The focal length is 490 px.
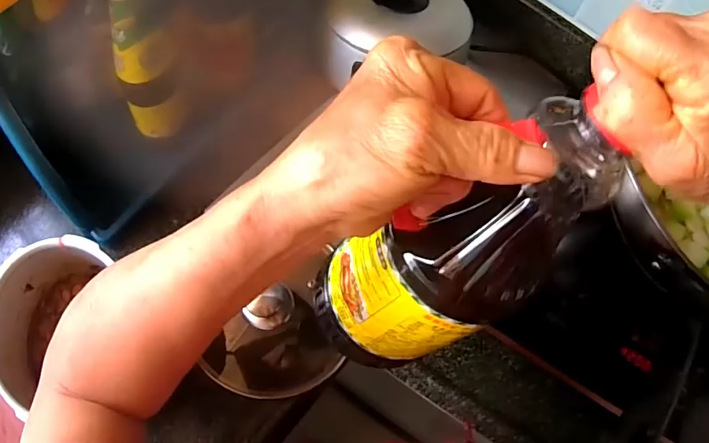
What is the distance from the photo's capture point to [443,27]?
1.840 feet

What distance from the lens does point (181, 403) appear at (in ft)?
1.545

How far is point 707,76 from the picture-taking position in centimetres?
12.0

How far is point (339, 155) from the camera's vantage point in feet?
0.571

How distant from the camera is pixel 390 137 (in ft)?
0.548

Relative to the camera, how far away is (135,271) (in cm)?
22.0

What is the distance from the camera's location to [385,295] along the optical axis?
0.259 meters

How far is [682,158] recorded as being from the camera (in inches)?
5.39

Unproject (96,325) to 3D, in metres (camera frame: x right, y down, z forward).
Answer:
(-0.134, 0.055, 0.220)

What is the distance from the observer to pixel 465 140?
170 mm
